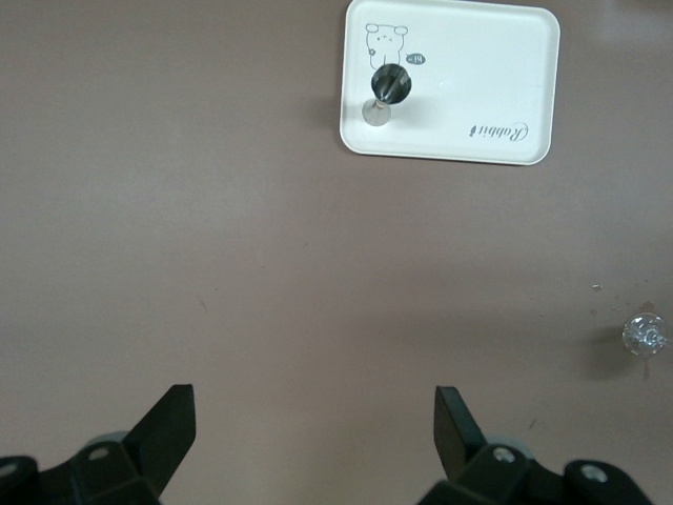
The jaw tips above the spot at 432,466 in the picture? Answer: yes
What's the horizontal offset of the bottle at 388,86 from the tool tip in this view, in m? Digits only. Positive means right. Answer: 0.066
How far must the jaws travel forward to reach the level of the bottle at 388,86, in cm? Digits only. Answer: 32.5
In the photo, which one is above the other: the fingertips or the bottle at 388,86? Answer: the bottle at 388,86
